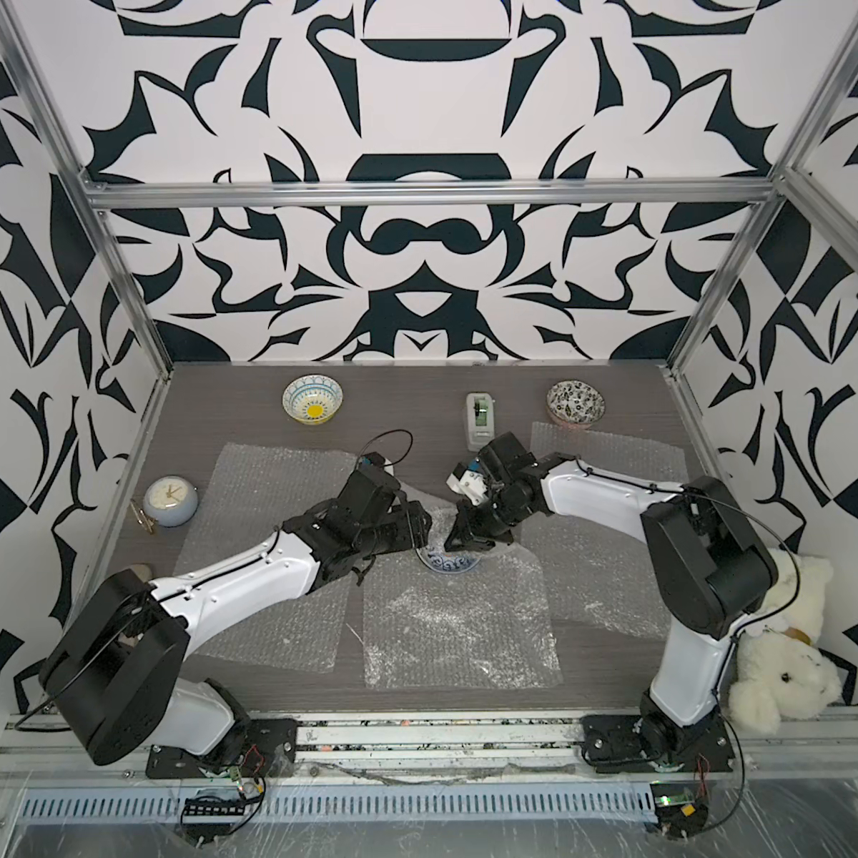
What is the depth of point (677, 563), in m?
0.504
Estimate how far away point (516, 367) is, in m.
1.253
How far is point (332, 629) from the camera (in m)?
0.854
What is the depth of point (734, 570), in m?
0.512
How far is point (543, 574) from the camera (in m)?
0.905
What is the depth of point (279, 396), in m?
1.097
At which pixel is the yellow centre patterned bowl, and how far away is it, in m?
(309, 399), 1.143 m
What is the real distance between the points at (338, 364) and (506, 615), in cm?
66.7
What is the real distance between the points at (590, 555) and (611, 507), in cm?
38.1
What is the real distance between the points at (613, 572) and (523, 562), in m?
0.154
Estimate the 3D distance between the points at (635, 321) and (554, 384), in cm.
25.2
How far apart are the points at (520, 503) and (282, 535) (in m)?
0.323
